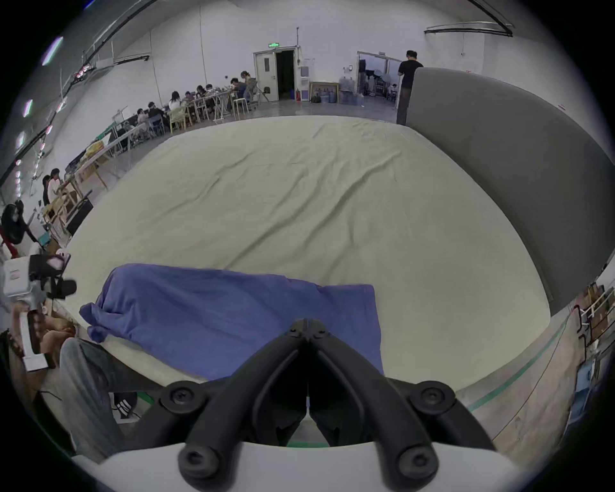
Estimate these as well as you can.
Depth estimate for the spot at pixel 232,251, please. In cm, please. roughly 31.8 cm
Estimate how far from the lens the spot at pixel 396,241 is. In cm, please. roughly 33.1 cm
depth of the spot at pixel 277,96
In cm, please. roughly 511.4 cm
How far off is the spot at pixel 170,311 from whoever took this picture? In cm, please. roughly 23.5 cm
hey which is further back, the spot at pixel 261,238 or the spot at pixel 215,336 the spot at pixel 261,238
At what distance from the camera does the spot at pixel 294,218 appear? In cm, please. roughly 36.9 cm
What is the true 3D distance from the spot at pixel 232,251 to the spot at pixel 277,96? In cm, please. roughly 732.9 cm
